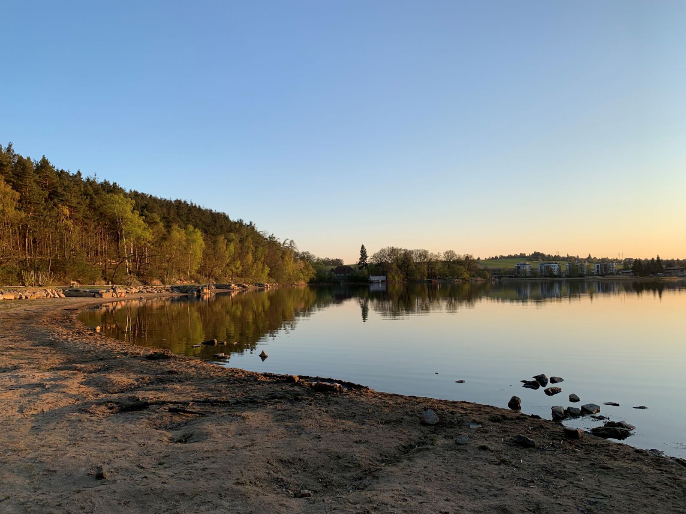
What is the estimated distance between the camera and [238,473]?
6.05 m

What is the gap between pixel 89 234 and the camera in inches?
2648

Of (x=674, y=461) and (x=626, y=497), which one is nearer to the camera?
(x=626, y=497)

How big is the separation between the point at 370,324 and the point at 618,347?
16.0 metres

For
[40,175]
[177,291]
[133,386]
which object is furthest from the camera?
[177,291]

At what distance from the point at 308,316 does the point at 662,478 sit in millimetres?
31992

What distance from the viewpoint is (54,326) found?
24.1 meters

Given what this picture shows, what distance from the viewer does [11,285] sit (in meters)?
50.1

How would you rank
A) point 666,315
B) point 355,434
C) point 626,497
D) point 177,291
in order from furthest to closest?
point 177,291
point 666,315
point 355,434
point 626,497

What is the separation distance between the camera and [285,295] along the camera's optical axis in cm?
7450

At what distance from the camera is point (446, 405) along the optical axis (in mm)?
10305

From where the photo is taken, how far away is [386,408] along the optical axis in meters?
9.89

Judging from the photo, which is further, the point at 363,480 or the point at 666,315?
the point at 666,315

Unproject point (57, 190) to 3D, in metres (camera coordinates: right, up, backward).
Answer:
(-44.54, 10.32, -63.22)

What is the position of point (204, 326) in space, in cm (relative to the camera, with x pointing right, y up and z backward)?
(-962, -485, -2822)

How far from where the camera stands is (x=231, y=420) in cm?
871

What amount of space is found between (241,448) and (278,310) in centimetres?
3544

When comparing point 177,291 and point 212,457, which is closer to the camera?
point 212,457

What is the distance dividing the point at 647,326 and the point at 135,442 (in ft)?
107

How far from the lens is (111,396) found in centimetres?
1045

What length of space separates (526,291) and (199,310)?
6334cm

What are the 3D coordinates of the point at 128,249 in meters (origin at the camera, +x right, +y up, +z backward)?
(-39.98, 1.32, -75.56)

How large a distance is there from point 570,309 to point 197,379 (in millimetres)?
38319
